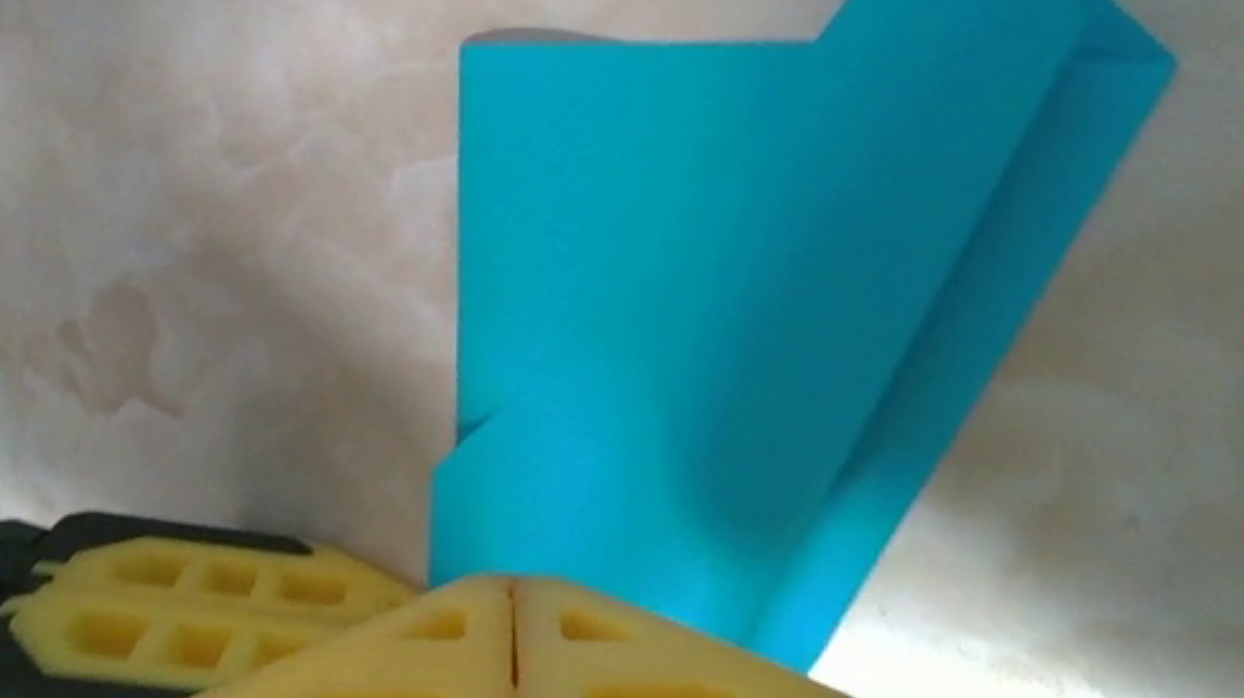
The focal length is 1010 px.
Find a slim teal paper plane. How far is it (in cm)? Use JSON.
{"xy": [753, 266], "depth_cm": 10.6}
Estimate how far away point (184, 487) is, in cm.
19.2
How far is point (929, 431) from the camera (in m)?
0.098
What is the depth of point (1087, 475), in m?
0.092
